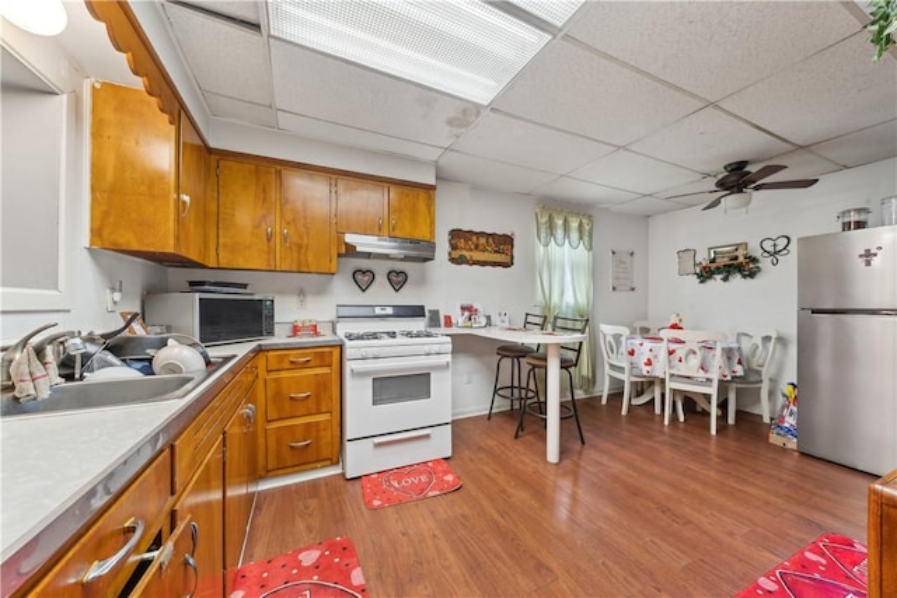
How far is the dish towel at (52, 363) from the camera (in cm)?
103.9
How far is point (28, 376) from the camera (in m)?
0.954
